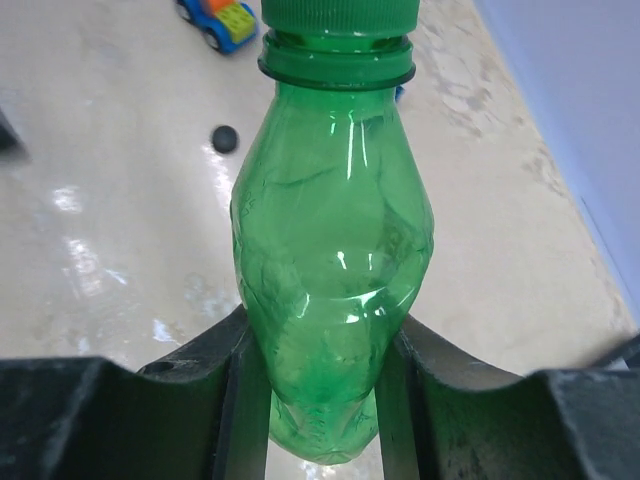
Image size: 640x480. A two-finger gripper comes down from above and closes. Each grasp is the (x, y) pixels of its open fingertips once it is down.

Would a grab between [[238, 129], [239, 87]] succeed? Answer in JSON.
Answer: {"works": false, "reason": "misses"}

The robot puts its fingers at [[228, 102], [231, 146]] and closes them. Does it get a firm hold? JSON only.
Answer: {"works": false, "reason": "finger_hits_object"}

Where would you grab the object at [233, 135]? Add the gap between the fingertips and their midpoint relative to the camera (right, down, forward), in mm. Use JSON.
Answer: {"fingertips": [[201, 139], [247, 142]], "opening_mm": 50, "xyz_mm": [-116, -118, 441]}

